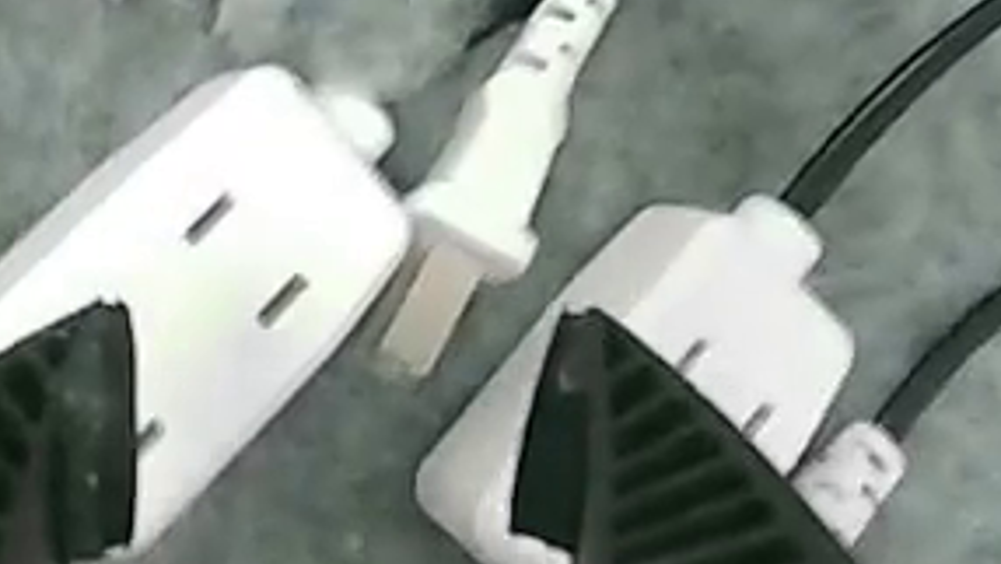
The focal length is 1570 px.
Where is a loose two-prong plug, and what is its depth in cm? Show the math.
Location: (477, 180)
Endpoints: (441, 150), (544, 184)
Span in pixels = sqrt((544 - 441)^2 + (184 - 150)^2) = 108 px
Actual span ≈ 1.2 cm
Distance = focal length * actual span / span in pixels = 1570 * 1.2 / 108 = 17.4 cm
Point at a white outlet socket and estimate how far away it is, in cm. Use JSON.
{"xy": [173, 282], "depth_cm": 16.1}
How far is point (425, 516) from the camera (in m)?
0.19
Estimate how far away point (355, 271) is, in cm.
16.7
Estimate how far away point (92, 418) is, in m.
0.12
